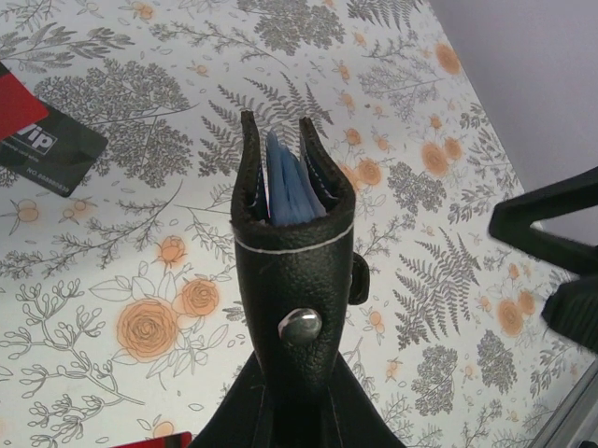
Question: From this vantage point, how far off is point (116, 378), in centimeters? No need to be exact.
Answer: 25 centimeters

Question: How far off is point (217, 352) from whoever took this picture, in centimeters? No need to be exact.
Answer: 28 centimeters

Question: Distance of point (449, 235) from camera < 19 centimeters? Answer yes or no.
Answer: no

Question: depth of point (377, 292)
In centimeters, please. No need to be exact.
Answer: 37 centimeters

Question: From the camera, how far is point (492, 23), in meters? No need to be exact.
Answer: 0.58 meters

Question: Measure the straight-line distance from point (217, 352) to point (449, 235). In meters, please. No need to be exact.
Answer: 0.28 meters

